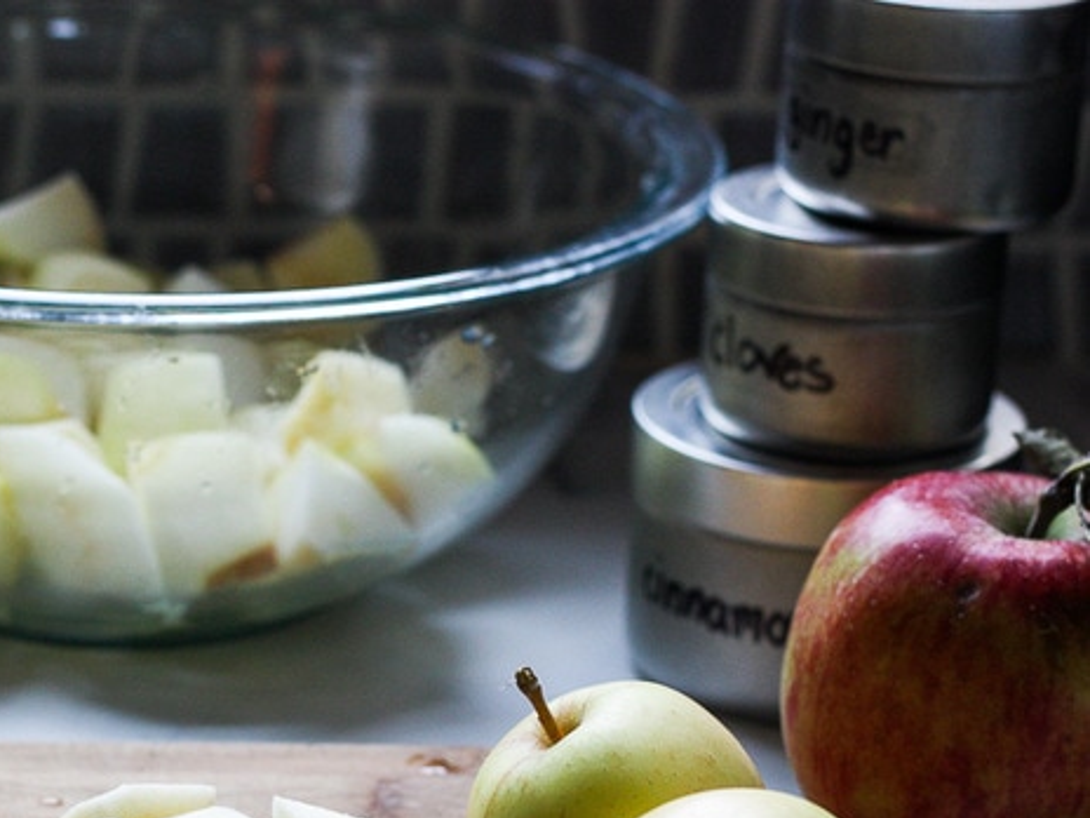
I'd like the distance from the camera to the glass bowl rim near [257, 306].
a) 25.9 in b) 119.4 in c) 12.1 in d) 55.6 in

a

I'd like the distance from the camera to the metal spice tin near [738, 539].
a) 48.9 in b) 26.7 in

b

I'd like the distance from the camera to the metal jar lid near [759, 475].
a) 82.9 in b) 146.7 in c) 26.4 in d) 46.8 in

c

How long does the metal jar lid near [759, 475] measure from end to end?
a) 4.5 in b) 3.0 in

b

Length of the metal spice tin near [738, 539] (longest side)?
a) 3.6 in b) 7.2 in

a

